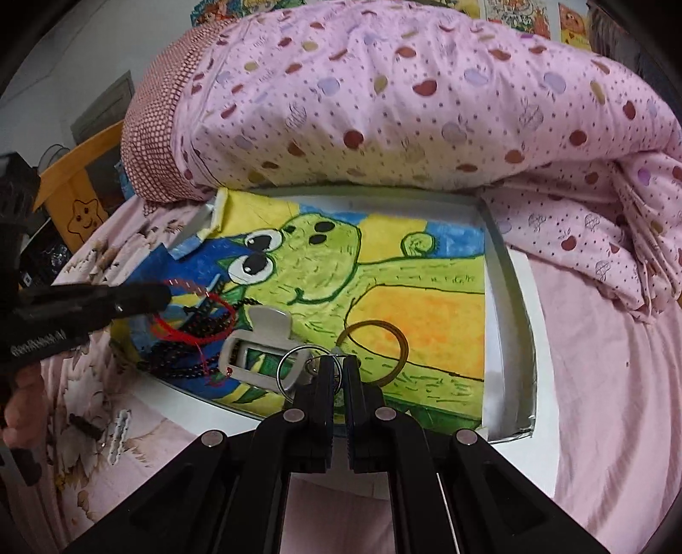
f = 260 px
> Distance, the frog-print cloth at pixel x=341, y=273 to the rolled pink dotted quilt at pixel x=405, y=94?
~16.8 cm
> What's the camera depth reading for the rolled pink dotted quilt at pixel x=405, y=94?
~15.0 cm
> Report the depth difference of the grey tray at pixel x=514, y=298 with respect to point x=364, y=507.
~5.1 cm
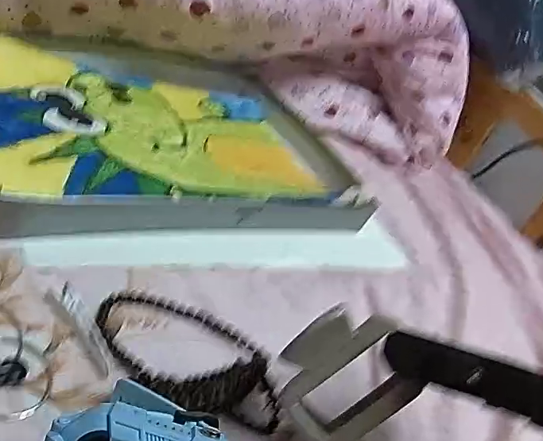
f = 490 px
> Distance, point x=28, y=291 to point x=225, y=241?
~15.3 cm
> What's the camera depth reading for point x=219, y=279?
~31.4 cm
> Report the depth difference of point x=44, y=49 with respect to point x=25, y=116.
~6.4 cm
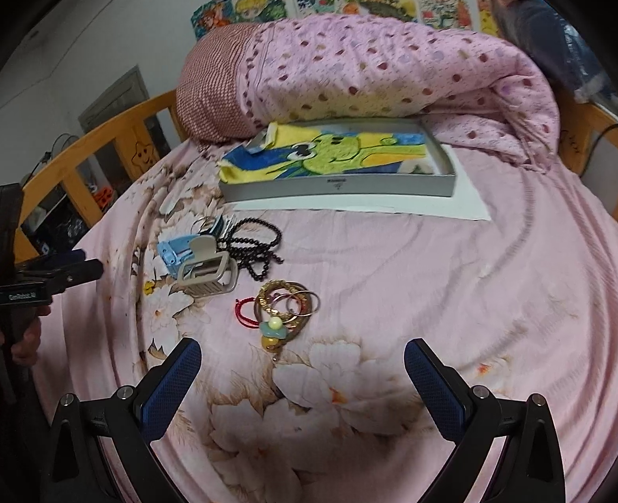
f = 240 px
> Distance, point x=170, y=452 to the grey tray at pixel x=339, y=187?
~34.7 cm
> What's the camera depth reading for the grey tray at pixel x=339, y=187?
~31.5 cm
> Report the depth difference of point x=277, y=268 with respect to point x=385, y=411.
~11.8 cm
